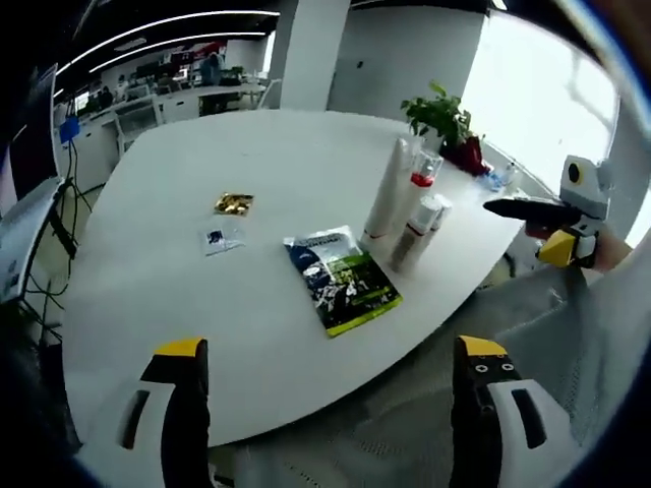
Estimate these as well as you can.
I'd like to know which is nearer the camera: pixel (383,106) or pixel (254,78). pixel (383,106)
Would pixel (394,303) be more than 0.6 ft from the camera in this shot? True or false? true
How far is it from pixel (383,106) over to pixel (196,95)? approx. 7.9 ft
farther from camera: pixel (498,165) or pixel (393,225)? pixel (498,165)
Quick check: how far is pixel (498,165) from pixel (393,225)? approx. 7.4 ft
